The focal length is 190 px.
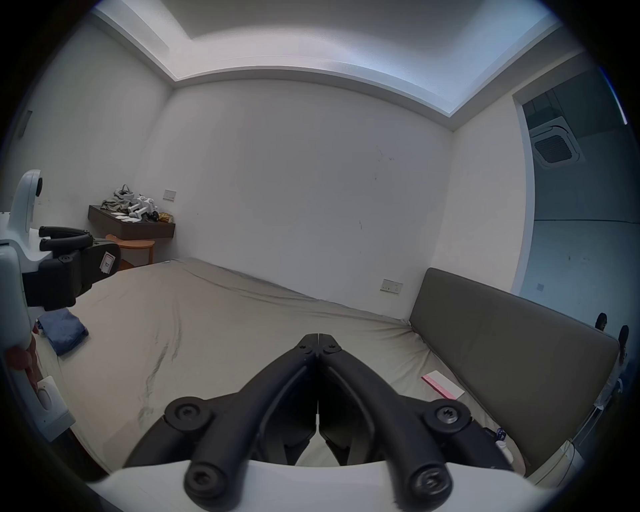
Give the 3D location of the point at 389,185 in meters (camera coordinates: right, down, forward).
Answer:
(0.550, -0.557, 1.362)

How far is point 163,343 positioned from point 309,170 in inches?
55.22

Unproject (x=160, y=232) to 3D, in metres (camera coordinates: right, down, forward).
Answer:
(-1.398, -0.212, 1.256)

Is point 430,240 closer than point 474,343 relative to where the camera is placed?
No

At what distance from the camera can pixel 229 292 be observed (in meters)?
1.069

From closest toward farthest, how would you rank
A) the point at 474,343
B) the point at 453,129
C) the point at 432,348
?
the point at 474,343, the point at 432,348, the point at 453,129

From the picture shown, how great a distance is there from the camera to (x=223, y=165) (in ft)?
4.491

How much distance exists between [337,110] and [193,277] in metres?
1.723

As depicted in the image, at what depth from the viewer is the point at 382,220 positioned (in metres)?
1.392

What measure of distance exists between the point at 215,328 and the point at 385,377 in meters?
0.756

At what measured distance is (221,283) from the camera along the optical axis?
3.758 ft

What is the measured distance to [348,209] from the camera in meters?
1.390

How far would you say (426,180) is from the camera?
134.5cm

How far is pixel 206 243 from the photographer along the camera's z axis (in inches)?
56.81

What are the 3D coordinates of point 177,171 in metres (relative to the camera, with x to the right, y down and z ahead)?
(-1.391, -0.823, 1.373)

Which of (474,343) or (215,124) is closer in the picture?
(474,343)

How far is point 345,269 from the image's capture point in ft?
4.713

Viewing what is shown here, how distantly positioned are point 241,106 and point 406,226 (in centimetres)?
183.8

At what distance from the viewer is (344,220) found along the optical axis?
1.399m

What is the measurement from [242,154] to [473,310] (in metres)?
1.954

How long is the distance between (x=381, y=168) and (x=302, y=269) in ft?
3.340

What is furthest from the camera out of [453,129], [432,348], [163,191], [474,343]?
[163,191]

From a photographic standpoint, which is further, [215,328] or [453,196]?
[453,196]
